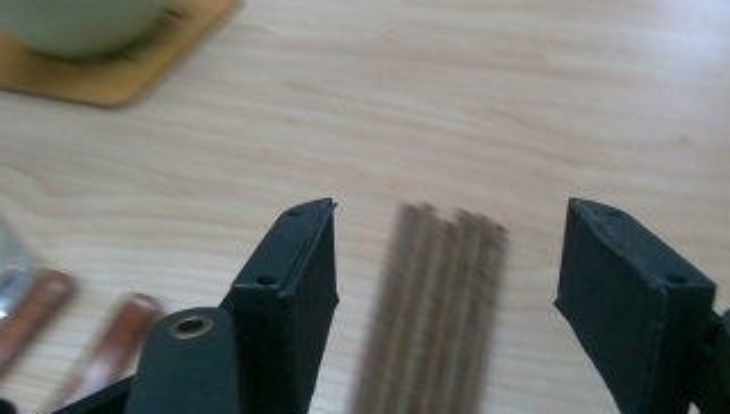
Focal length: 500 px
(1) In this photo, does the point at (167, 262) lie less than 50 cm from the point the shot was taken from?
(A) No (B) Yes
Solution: B
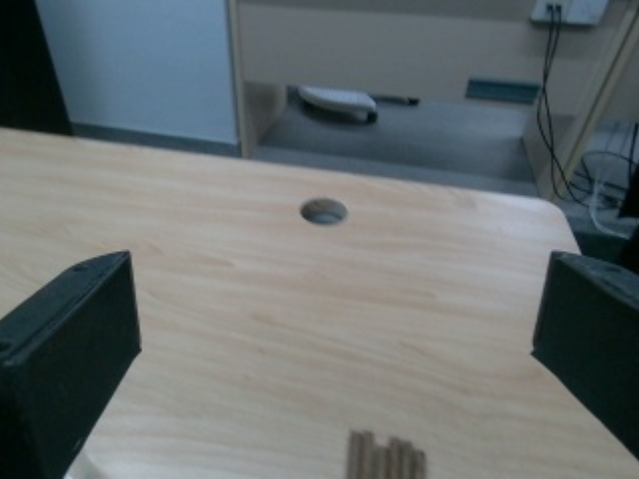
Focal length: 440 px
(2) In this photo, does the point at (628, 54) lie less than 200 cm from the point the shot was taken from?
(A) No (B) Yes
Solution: B
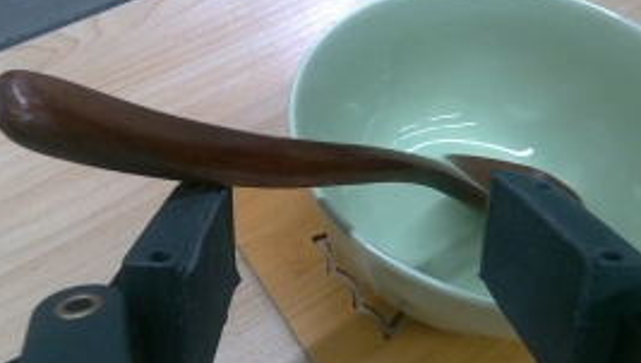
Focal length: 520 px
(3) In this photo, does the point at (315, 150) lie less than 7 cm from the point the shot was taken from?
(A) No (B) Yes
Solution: A
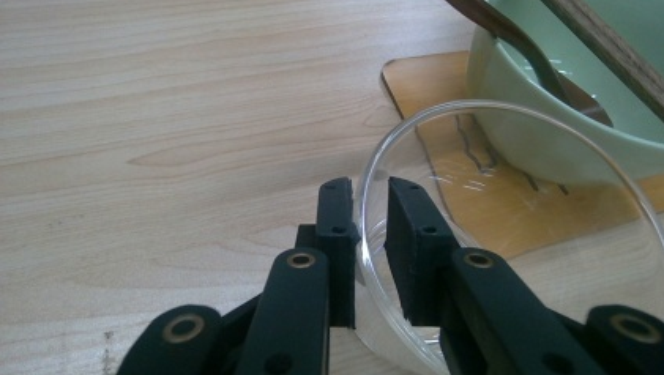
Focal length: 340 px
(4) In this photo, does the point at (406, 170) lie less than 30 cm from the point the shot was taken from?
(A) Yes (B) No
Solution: A
